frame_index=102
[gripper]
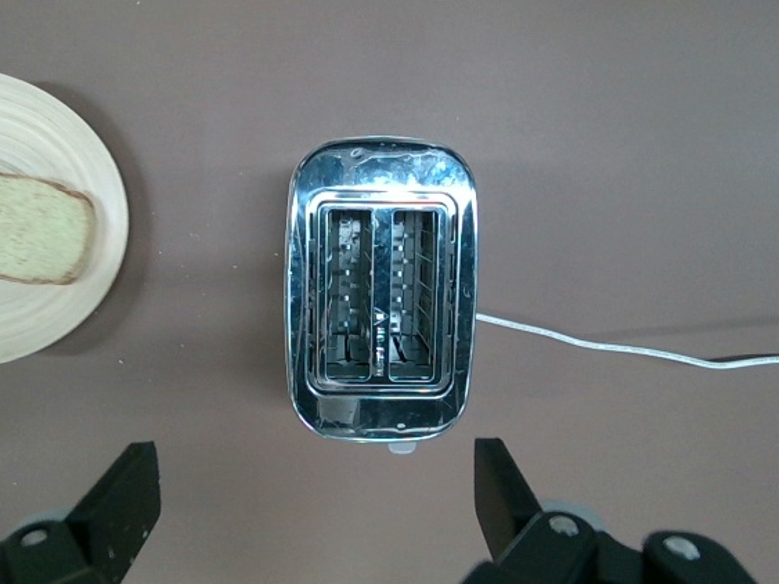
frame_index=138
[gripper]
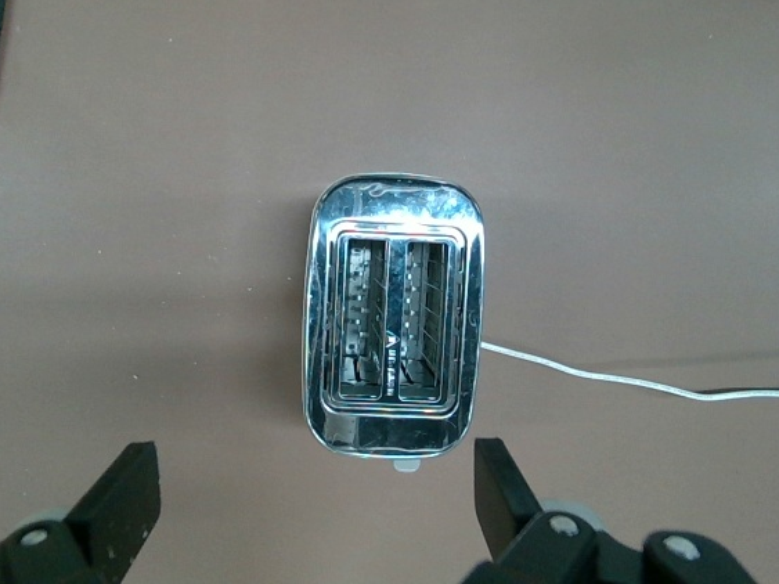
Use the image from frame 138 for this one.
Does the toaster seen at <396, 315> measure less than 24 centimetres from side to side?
Yep.
